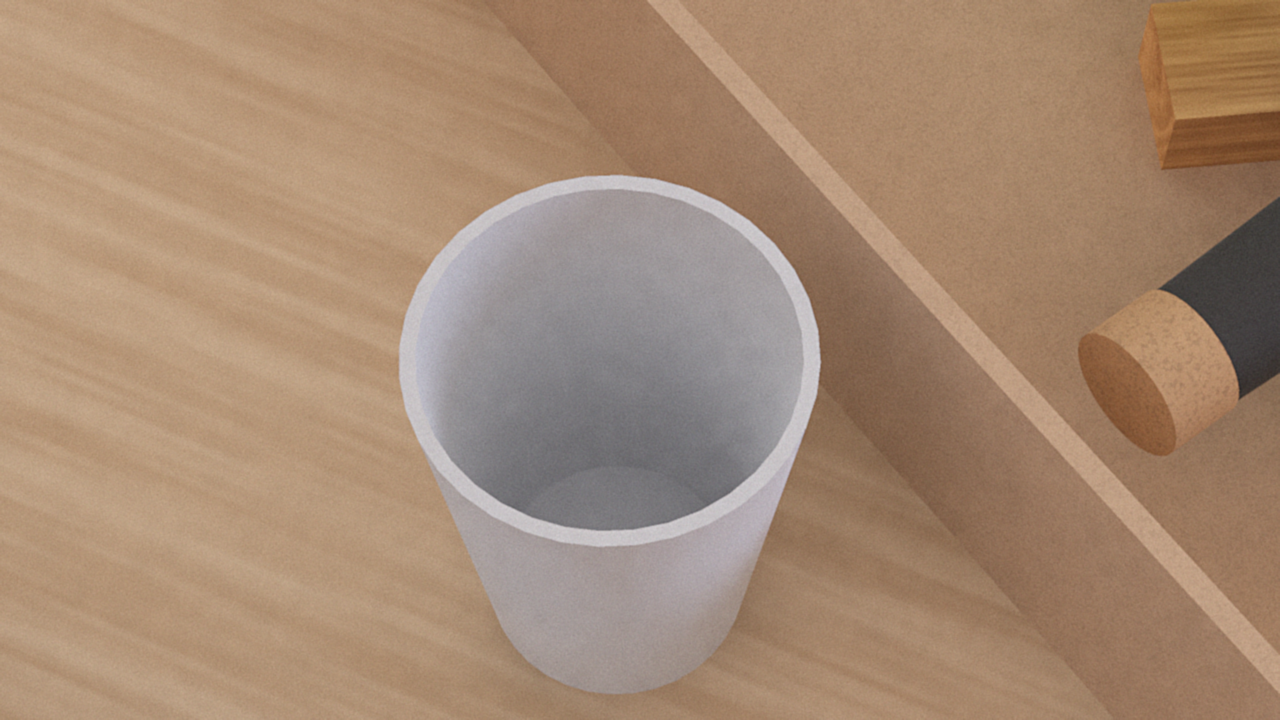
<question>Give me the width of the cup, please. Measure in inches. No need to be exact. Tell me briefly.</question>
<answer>Just about 3 inches.</answer>
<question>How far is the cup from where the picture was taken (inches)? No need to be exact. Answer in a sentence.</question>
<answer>The cup sits about 25 inches away.</answer>
